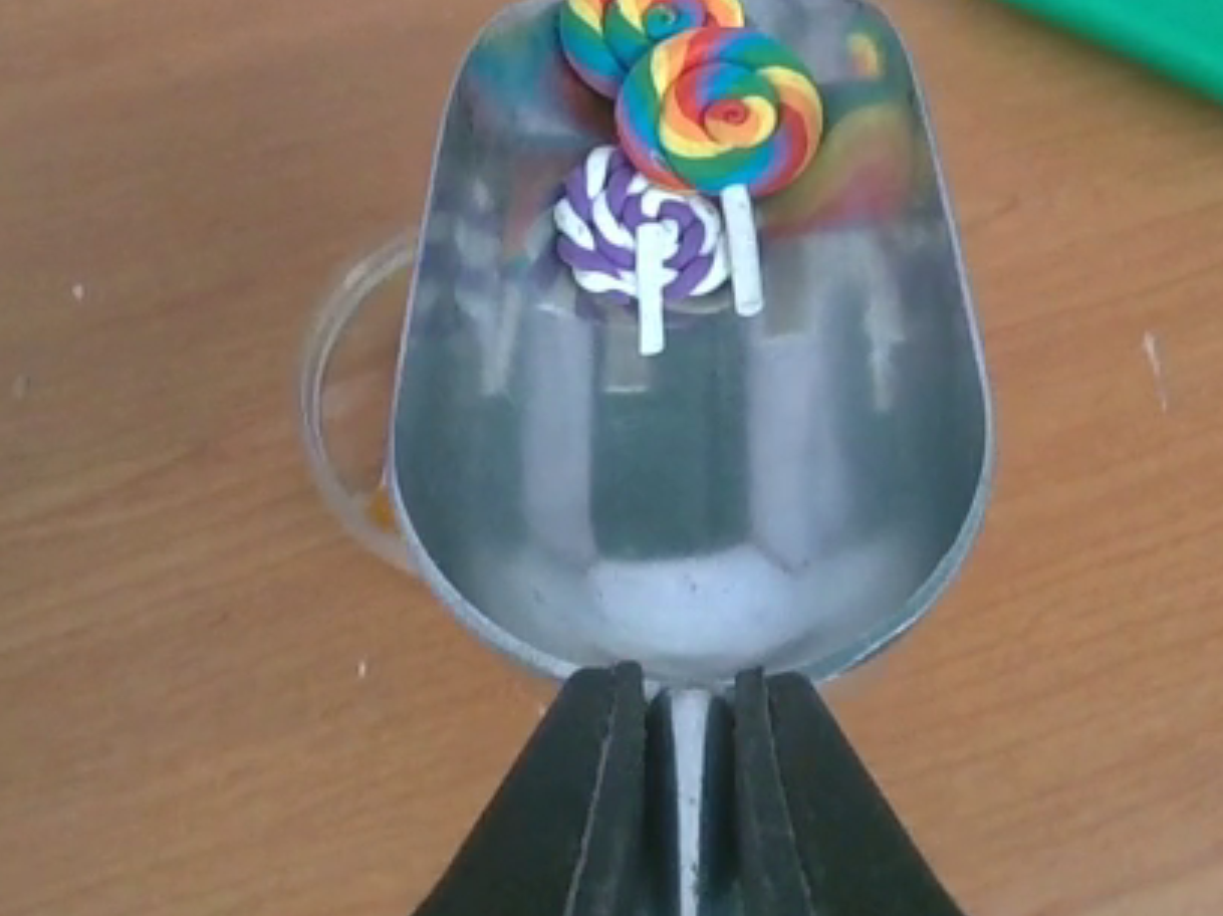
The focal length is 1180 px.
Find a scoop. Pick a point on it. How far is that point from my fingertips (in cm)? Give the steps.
Where the fingertips would meet: at (693, 747), depth ≈ 9.5 cm
Scoop: at (751, 495), depth ≈ 12.6 cm
Ahead = object depth - fingertip depth = 12.6 - 9.5 = 3.1 cm
Right of the fingertips ≈ 0.7 cm
Down from the fingertips ≈ -1.6 cm
Total distance = sqrt(ahead^2 + right^2 + down^2) = sqrt(3.1^2 + 0.7^2 + (-1.6)^2) = 3.6 cm
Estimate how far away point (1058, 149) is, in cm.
33.1
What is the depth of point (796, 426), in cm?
13.0
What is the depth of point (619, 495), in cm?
12.9
